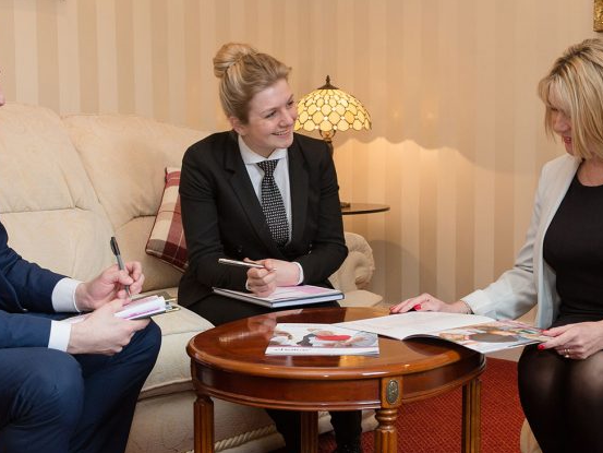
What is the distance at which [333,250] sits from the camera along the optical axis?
8.69 ft

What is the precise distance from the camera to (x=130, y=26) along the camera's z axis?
12.4ft

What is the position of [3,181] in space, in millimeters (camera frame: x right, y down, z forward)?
(-885, -133, 2783)

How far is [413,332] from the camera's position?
6.07 ft

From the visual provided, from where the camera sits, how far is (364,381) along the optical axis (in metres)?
1.66

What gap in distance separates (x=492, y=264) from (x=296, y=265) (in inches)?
70.5

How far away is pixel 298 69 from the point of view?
4.56 m

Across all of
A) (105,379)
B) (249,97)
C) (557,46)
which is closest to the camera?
(105,379)

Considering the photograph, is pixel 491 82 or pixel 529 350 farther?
pixel 491 82

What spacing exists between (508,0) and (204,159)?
1.87m

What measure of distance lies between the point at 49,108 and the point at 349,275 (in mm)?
1237

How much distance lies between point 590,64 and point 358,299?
1.26 meters

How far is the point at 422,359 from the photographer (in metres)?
1.72

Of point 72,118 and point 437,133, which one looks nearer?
point 72,118

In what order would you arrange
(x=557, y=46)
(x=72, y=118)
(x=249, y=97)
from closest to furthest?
(x=249, y=97), (x=72, y=118), (x=557, y=46)

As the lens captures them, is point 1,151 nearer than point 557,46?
Yes

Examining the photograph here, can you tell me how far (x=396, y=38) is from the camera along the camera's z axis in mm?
4274

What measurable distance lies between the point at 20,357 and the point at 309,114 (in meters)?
2.22

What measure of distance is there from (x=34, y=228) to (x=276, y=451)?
38.3 inches

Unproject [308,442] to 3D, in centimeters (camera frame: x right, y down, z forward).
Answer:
(1, 51, 222)

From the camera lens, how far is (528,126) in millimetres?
3891

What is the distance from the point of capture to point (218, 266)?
2486mm

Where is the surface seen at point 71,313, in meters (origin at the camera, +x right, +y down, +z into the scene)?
(-0.56, 0.21, 2.26)
